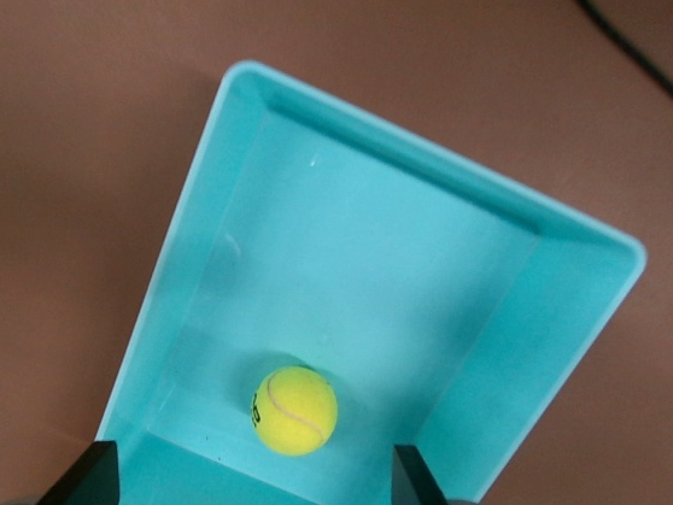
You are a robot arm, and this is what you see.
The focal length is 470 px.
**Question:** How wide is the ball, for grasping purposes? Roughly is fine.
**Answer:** The real width of the ball is roughly 0.06 m.

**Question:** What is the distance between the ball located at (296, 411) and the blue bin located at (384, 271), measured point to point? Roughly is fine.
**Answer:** In the real scene, the ball and the blue bin are separated by 0.12 m, point to point.

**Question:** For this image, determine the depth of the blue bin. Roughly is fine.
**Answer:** The camera is separated from the blue bin by 0.36 m.

